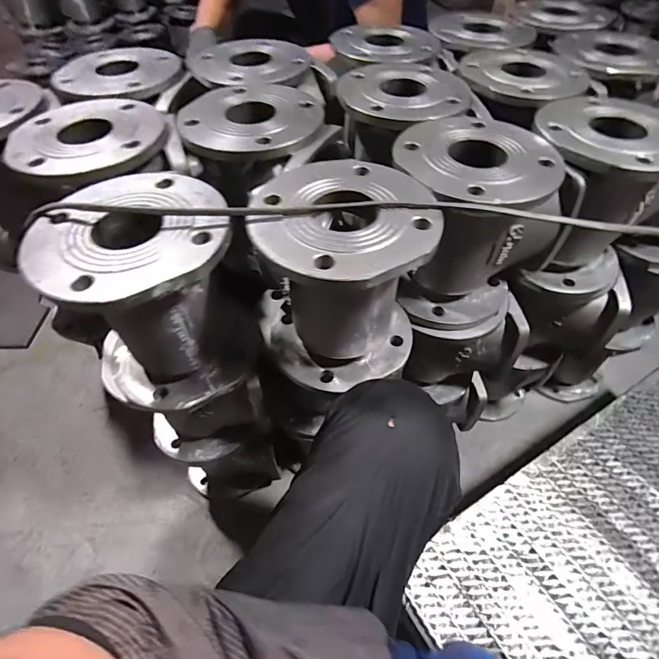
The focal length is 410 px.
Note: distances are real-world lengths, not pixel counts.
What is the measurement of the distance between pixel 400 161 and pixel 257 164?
18.4cm

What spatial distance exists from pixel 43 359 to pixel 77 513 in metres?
0.413

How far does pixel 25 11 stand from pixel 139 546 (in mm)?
1809

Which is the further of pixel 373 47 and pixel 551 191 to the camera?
pixel 373 47

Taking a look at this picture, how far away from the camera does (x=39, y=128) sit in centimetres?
49.7

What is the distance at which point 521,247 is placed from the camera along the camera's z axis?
50.0 centimetres

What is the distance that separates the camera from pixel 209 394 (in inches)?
18.64

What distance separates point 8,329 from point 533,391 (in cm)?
129.7

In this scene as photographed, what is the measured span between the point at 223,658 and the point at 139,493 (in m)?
0.644

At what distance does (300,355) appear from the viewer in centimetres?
50.6

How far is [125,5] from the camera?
159.4cm

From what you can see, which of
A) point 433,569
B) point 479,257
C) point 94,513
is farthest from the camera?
point 94,513

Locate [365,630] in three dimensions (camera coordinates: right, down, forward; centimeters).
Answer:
(2.5, 21.2, 28.8)

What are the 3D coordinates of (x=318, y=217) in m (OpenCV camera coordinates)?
(-0.010, -0.104, 0.378)

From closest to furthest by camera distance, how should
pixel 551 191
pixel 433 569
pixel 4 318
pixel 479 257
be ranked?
1. pixel 551 191
2. pixel 479 257
3. pixel 433 569
4. pixel 4 318

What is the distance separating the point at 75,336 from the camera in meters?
0.774

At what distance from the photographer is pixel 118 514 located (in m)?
0.782

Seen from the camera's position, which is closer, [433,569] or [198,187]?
[198,187]

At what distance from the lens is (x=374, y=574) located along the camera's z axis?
35.6 cm

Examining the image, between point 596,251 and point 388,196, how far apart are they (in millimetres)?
372

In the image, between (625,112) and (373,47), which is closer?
(625,112)

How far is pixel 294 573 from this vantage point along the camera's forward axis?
0.346 m

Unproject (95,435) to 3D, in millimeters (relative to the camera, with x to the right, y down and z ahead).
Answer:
(-503, 227, 878)
